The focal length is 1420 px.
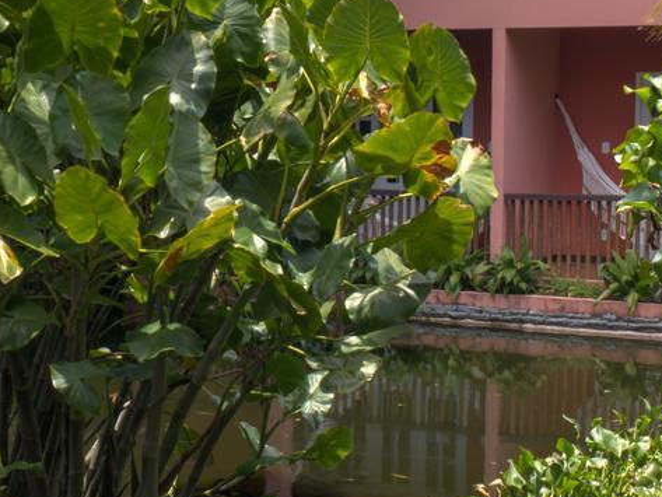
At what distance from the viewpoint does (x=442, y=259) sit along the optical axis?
478cm

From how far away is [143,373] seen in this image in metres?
4.61

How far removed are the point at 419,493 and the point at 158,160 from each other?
3.64 m

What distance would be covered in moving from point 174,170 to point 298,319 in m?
0.70

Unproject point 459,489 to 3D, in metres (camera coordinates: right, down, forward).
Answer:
(0.65, 1.22, 7.37)

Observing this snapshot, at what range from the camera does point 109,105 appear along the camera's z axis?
14.1ft

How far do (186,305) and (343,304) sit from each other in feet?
1.86

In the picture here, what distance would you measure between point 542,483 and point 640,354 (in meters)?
6.44

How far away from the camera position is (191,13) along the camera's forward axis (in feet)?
15.3

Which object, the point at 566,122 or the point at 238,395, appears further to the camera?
the point at 566,122

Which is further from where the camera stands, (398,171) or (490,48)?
(490,48)

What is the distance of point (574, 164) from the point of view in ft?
57.8

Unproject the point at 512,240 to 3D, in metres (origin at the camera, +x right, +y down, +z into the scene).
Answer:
(1.86, -0.10, 14.82)

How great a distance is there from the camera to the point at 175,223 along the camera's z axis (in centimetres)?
433

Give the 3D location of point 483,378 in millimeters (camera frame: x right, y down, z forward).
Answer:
(1141, 977, 10925)

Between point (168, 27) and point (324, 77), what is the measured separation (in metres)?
0.59

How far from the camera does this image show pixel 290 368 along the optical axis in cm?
481

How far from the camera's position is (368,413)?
9521 mm

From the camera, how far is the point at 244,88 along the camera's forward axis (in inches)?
195

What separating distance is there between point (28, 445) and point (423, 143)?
1.82m
